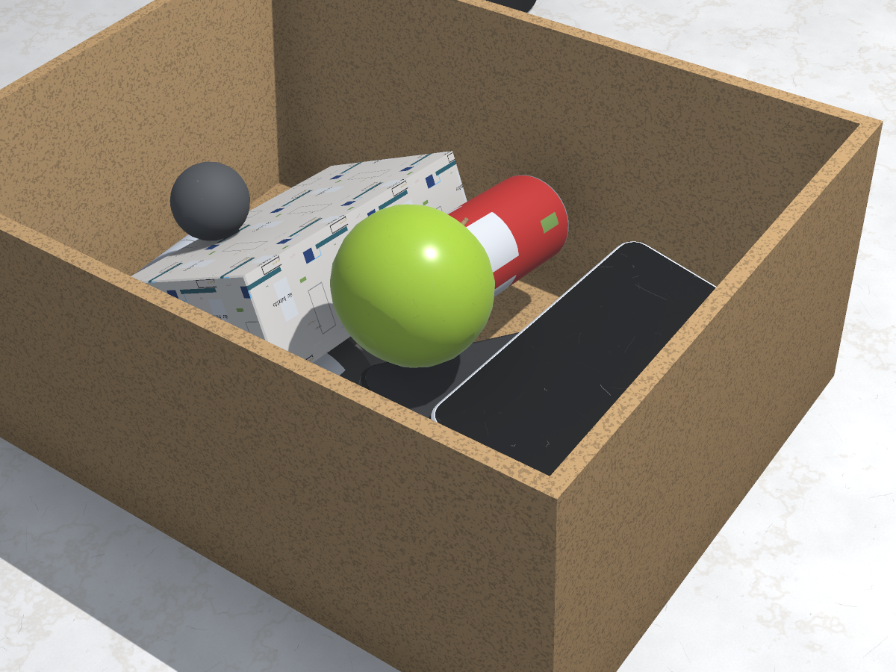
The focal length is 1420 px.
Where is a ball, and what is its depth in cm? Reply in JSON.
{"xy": [210, 201], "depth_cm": 74.9}
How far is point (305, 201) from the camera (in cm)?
80.3
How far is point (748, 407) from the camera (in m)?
0.684
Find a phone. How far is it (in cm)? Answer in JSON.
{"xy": [575, 358], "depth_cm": 69.8}
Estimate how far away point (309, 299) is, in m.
0.724
